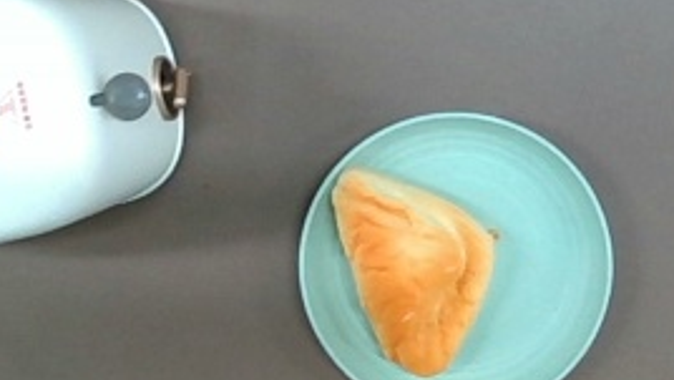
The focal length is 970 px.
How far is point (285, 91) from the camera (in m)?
0.63
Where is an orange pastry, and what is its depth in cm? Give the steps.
Position in the image: (418, 252)
Edges: (342, 242), (479, 310)
Size in pixels = sqrt((479 - 342)**2 + (310 - 242)**2) = 153 px
Physical size ~ 9.7 cm
Distance from the camera = focal length * physical size / size in pixels = 970 * 9.7 / 153 = 61.5 cm
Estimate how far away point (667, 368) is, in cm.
64.4
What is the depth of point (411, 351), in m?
0.61
